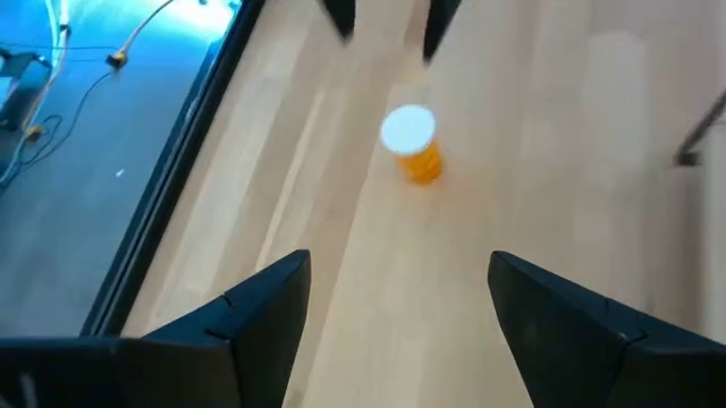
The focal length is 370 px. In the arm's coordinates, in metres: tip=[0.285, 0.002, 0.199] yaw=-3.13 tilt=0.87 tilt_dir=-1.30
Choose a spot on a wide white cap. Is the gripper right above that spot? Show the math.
Wide white cap: at (410, 124)
Going straight down, the gripper lands at: (459, 349)
Gap right in the image ≈ -0.014 m
Gap up in the image ≈ 0.168 m
Image right, in the arm's axes = (cos(yaw), sin(yaw)) = (cos(-3.13), sin(-3.13)) = (-1.000, -0.012)
Image up, in the arm's axes = (-sin(yaw), cos(yaw)) = (0.012, -1.000)
Move = gap right × image right + gap up × image up = -0.014 × (-1.000, -0.012) + 0.168 × (0.012, -1.000) = (0.016, -0.168) m
New position = tip + move = (0.285, 0.002) + (0.016, -0.168) = (0.301, -0.166) m
Length of the move = √(0.016² + (-0.168)²) = 0.169 m
Lined up (within 0.02 m)? 0.169 ≥ 0.02, so no
